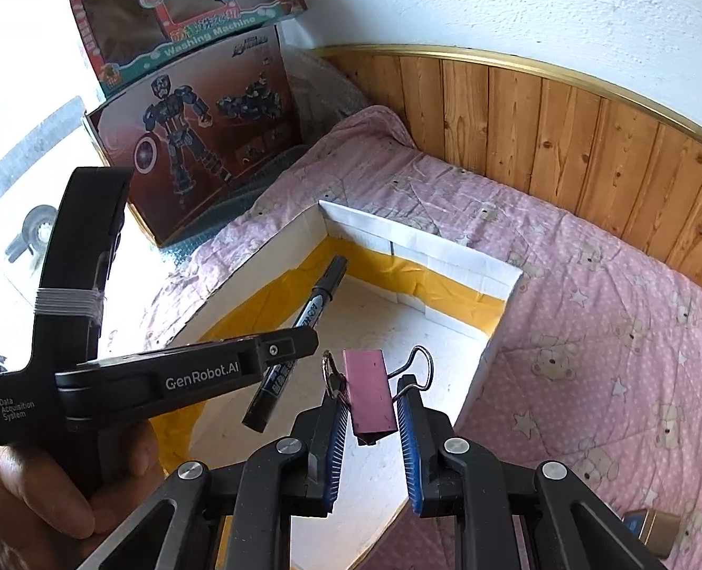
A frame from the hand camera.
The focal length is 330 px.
<question>which is deeper the pink binder clip seen at (369,395) or the open white box seen at (413,254)</question>
<answer>open white box</answer>
<question>which is deeper the spot at pixel (495,140) or the pink quilt seen at (608,312)</question>
<answer>spot at pixel (495,140)</answer>
<question>which is deeper the spot at pixel (129,499) or the spot at pixel (217,503)</question>
<answer>spot at pixel (129,499)</answer>
<question>which is deeper the spot at pixel (316,125) or the spot at pixel (314,340)</question>
<answer>spot at pixel (316,125)</answer>
<question>which is deeper the spot at pixel (469,394) or the spot at pixel (446,465)</question>
<answer>spot at pixel (469,394)</answer>
<question>How much is the distance from the pink quilt seen at (608,312) to the open white box seen at (413,254), in millimetres?</question>
<answer>267</answer>
<question>If I drew a straight line from the pink binder clip seen at (369,395) to the spot at pixel (314,340), how long would it be, in millimetres?</question>
<answer>96</answer>
<question>how far away is the spot at pixel (446,465) from the spot at pixel (495,140)
(Unit: millimetres)</question>
<answer>545</answer>
